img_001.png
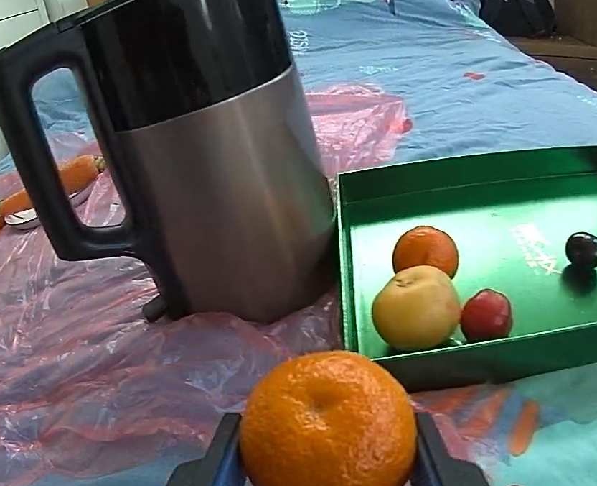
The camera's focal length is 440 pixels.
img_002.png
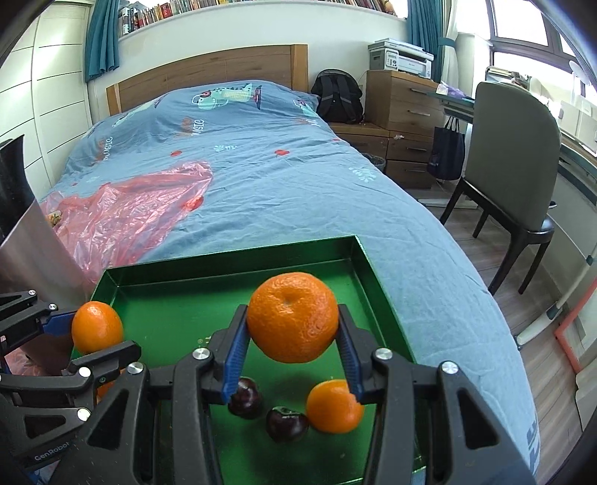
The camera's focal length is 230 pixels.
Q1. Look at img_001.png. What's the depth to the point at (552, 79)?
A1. about 70.1 centimetres

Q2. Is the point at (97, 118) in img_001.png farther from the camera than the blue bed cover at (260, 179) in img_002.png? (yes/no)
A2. no

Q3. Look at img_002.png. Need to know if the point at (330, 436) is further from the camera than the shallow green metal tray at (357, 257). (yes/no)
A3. no

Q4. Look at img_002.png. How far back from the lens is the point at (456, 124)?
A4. about 100.5 centimetres

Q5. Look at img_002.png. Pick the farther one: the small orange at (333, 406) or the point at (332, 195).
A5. the point at (332, 195)

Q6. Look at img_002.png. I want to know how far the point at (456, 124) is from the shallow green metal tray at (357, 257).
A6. about 148.6 centimetres

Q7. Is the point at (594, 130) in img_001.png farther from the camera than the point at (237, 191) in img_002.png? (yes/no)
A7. yes

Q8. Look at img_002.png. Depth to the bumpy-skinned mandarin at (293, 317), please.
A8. about 9.3 centimetres

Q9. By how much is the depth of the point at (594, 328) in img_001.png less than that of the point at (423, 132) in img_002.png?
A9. 104.7 centimetres

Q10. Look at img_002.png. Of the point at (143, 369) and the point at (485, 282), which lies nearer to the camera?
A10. the point at (143, 369)

